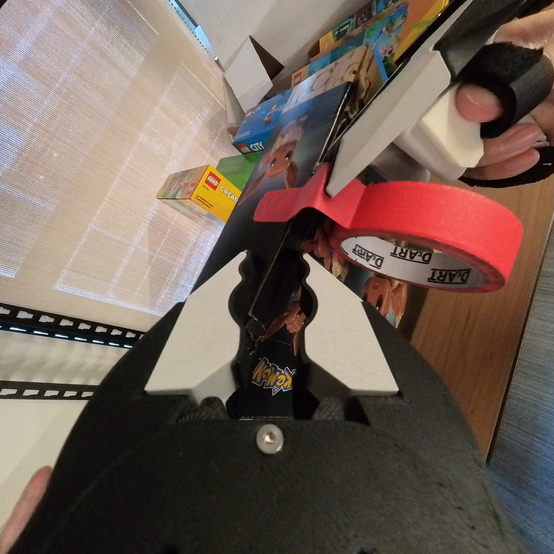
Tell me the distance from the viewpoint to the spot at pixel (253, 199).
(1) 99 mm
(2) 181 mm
(2) 181 mm
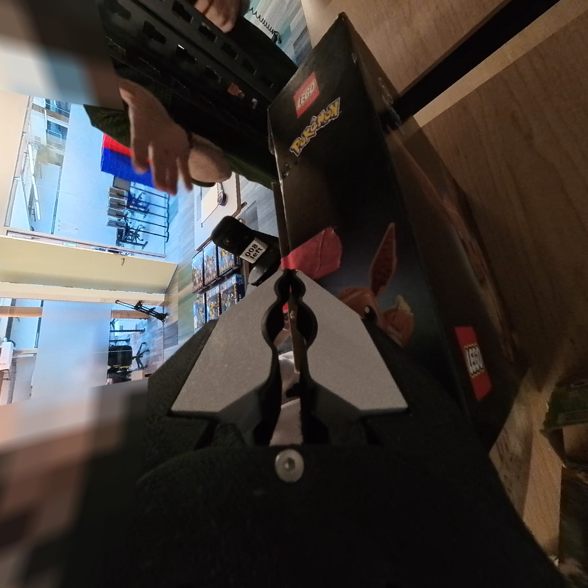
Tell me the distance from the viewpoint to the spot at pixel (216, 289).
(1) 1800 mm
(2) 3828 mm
(1) 1800 mm
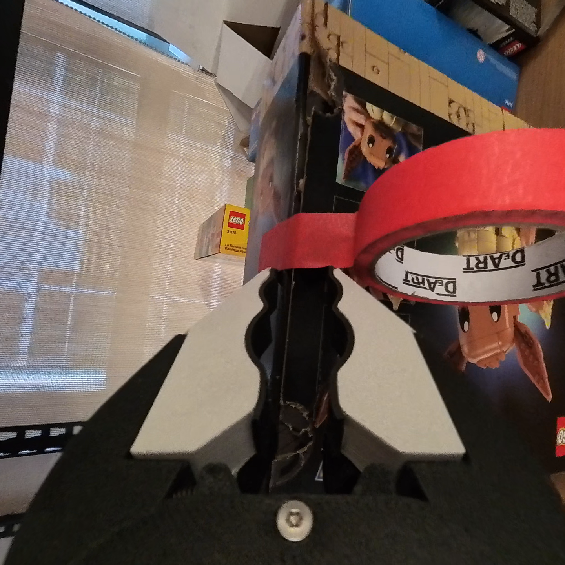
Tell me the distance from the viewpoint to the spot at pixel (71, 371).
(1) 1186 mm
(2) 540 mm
(2) 540 mm
